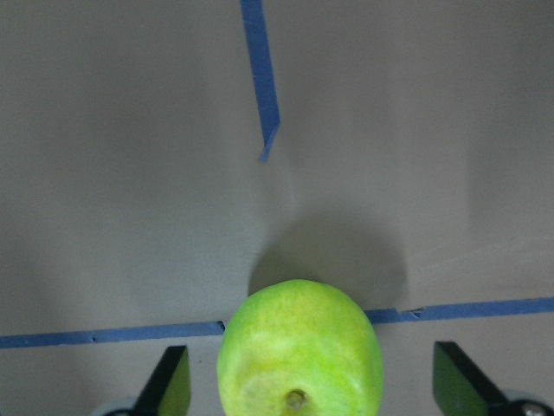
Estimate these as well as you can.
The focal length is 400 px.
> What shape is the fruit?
The fruit is roughly round.
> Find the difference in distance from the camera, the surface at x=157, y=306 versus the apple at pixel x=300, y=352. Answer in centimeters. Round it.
7 cm.
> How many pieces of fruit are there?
There is one piece of fruit.
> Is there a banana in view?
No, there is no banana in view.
